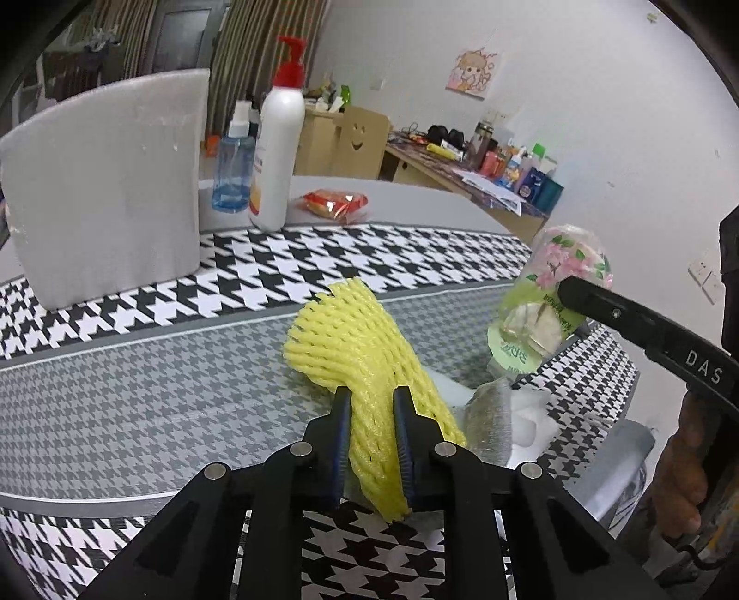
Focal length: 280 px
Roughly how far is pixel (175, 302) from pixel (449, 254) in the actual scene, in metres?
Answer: approx 0.304 m
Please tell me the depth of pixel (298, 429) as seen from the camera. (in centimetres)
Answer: 14.4 cm.
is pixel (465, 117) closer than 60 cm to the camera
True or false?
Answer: False
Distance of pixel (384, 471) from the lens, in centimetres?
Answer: Maybe 9.6 cm.
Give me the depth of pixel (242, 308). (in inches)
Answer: Maybe 7.5 in.
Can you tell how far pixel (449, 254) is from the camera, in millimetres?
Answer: The depth is 343 mm.
